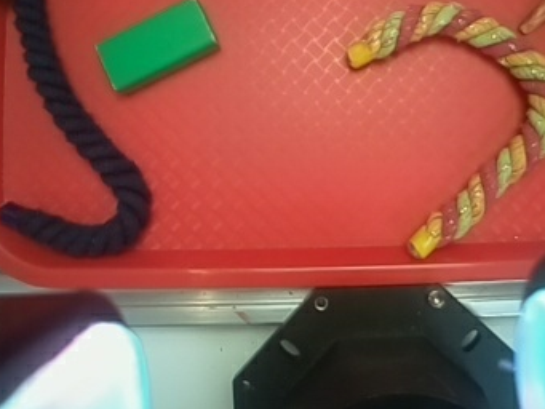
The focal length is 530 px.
(1) the camera and the surface at <136, 261> less than 170 mm apart? True or false?
Solution: false
(2) What's the distance to the surface at <489, 130> from the camera position?
Solution: 282 mm
(3) what is distance of the surface at <406, 88> to the camera
Solution: 286 mm
(4) Tell me how far into the scene the surface at <160, 270> sits, measured from the camera.
Solution: 287 mm
(5) Distance between the surface at <136, 261> and the surface at <160, 270> please
Solution: 18 mm
(6) Estimate how far the surface at <406, 88> lies from the surface at <224, 350> in the physical scene.
Solution: 179 mm
